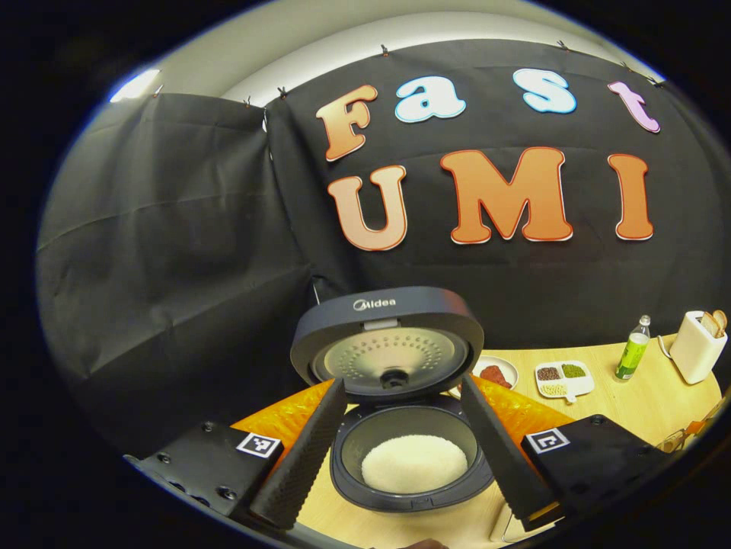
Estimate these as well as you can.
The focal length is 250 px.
Give the depth of pixel 393,208 relative to the camera. (in cm) Reply in plain English.
Answer:
It's 75.8 cm away.
Which one is deeper in the image, pixel 336,354 or pixel 480,418? Reply in plain English.
Answer:
Pixel 336,354 sits farther back.
Taking pixel 350,399 as the reference, how far behind it is pixel 526,122 in depth (cm)? Reply in plain English.
Answer:
Estimated 8.6 cm.
Camera-to-pixel 473,402 range (cm)? Reply in plain English.
Answer:
It's about 10.7 cm away.
Range to pixel 308,345 (cm)? Reply in plain English.
Answer:
The camera is 23.5 cm from pixel 308,345.
